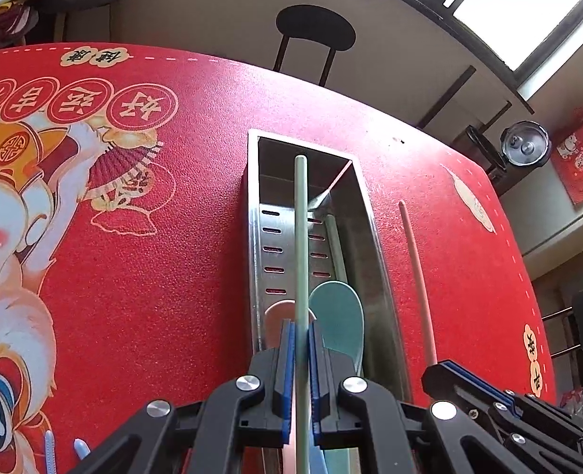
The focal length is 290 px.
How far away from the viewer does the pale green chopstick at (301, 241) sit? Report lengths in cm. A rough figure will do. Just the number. 14
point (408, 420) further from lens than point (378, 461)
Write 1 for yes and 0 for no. 1
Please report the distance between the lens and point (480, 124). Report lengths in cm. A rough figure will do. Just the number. 122
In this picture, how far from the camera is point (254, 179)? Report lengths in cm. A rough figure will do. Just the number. 18
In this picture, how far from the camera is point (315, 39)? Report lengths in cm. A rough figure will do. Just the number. 69
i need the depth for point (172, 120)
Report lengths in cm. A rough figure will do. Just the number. 24
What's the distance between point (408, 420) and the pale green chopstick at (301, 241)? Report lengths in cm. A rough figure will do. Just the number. 9
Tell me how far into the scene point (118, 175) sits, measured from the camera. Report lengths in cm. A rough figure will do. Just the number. 19
